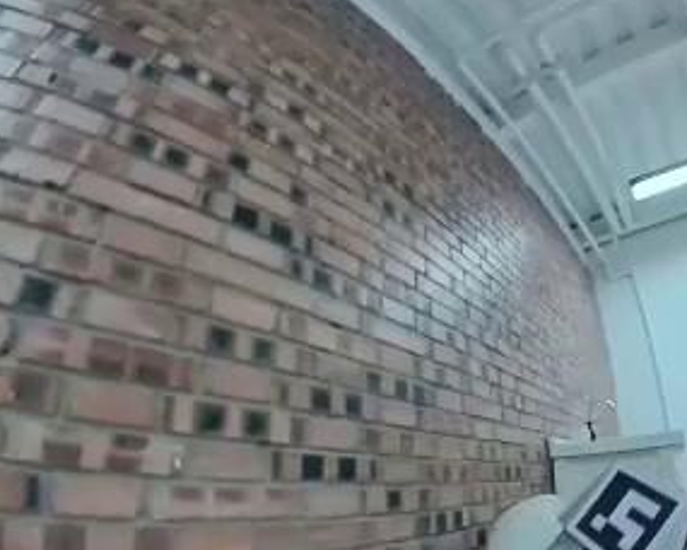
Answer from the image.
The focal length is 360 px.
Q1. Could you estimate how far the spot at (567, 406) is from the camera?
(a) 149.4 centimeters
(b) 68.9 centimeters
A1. a

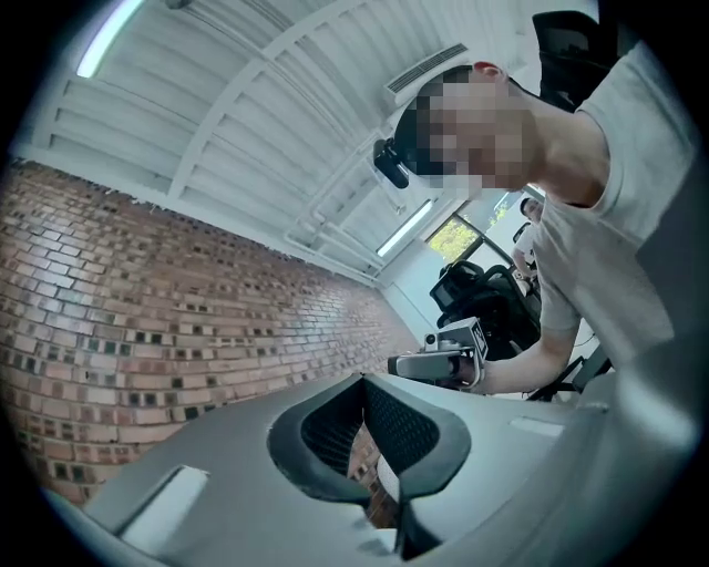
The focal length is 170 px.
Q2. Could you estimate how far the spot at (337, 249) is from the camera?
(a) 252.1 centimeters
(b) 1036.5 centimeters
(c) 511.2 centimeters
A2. a

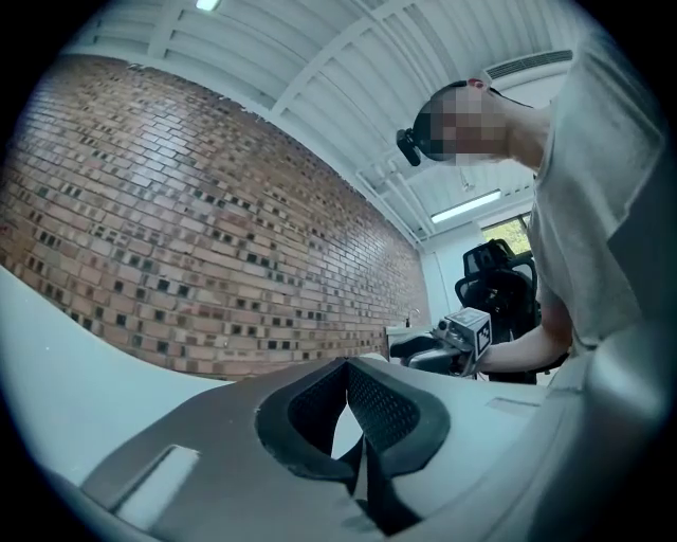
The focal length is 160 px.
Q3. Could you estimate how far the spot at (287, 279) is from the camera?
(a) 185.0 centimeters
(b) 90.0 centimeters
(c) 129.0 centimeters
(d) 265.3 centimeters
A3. b

